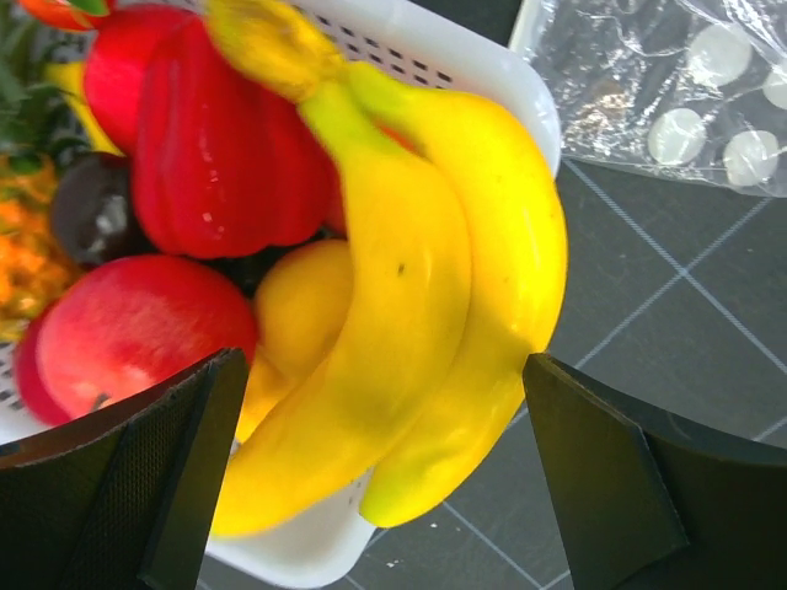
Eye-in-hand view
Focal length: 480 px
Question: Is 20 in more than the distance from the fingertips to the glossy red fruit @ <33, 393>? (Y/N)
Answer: Y.

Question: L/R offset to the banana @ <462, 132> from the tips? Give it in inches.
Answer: right by 1.0

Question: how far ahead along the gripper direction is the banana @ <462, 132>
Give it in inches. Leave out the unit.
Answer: 1.9

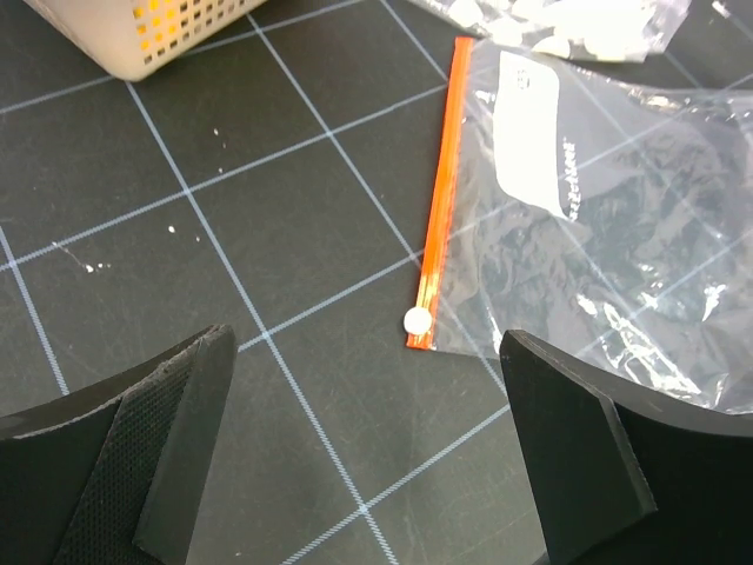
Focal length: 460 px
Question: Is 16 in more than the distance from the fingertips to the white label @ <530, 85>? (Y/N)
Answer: Y.

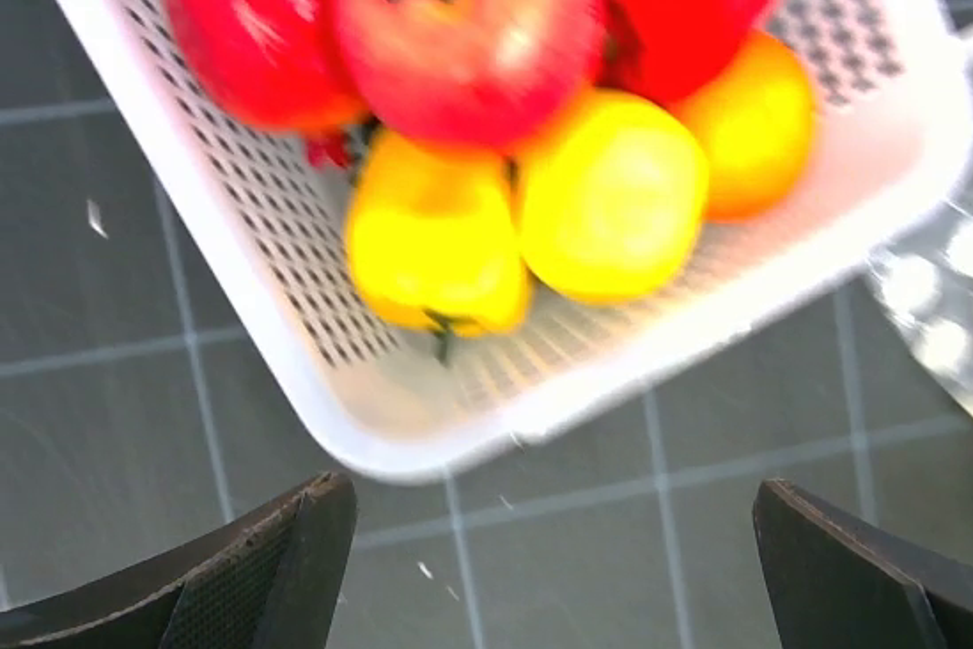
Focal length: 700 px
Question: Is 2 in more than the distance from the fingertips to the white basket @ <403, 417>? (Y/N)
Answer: N.

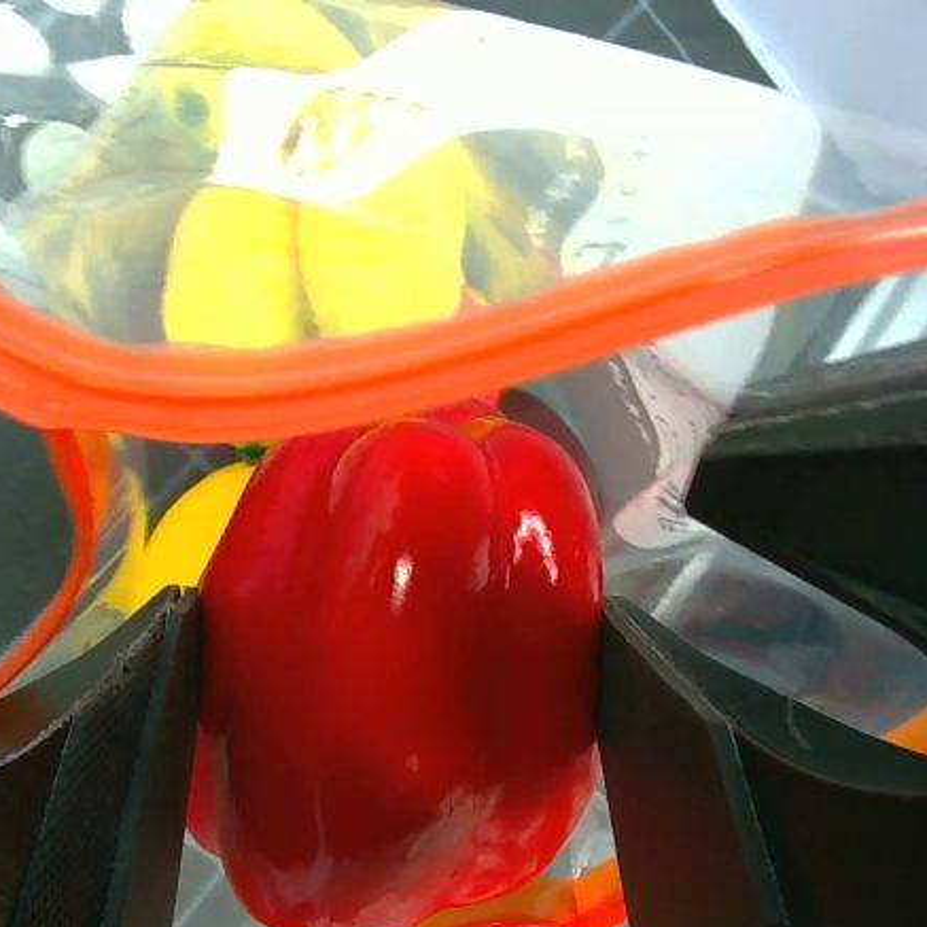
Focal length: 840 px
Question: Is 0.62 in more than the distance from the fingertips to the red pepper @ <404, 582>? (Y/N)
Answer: N.

